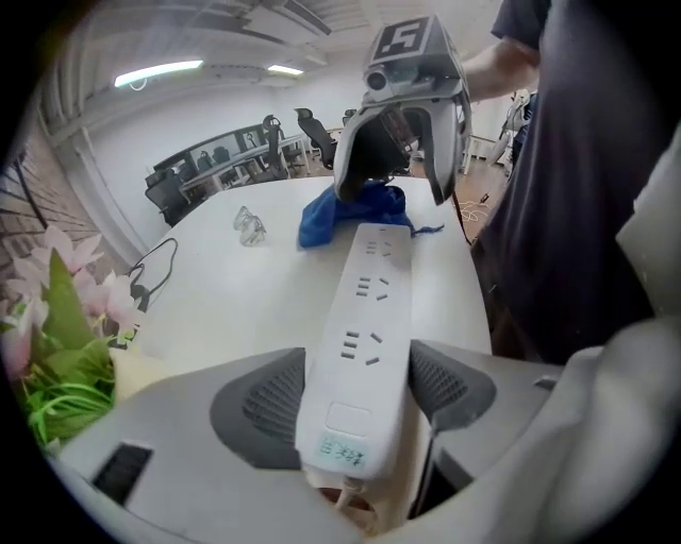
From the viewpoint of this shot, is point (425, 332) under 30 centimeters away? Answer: yes
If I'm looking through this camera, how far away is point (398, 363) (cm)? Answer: That's 9.4 centimeters.
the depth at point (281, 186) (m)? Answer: The depth is 0.391 meters.
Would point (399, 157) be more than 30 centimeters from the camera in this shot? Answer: no
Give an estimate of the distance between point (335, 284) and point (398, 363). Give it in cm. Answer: Estimated: 9.3 centimeters.
